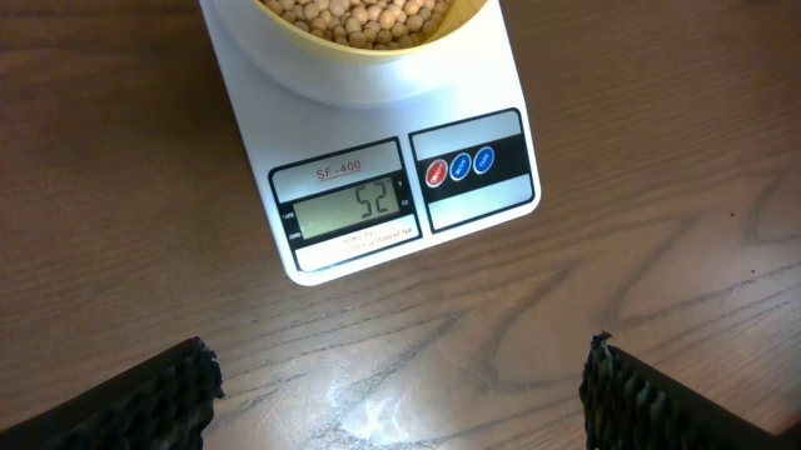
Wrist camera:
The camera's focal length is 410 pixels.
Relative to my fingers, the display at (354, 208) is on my left.
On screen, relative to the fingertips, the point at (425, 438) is lower.
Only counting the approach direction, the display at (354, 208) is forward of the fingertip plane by 4.7 inches.
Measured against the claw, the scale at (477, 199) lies right.
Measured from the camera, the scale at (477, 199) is 9.0 inches away.
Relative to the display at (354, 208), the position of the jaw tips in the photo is lower.
